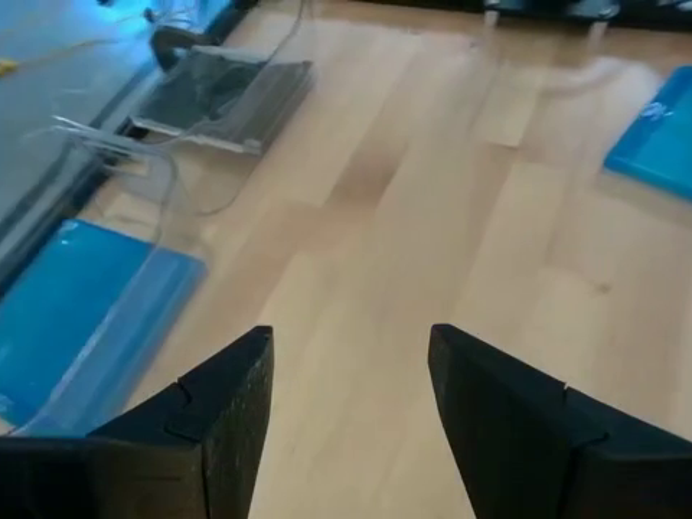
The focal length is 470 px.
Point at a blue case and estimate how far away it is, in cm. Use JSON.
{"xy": [12, 362], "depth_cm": 38.6}
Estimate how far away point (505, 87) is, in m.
0.47
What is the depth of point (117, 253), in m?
0.43
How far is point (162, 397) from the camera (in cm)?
6.9
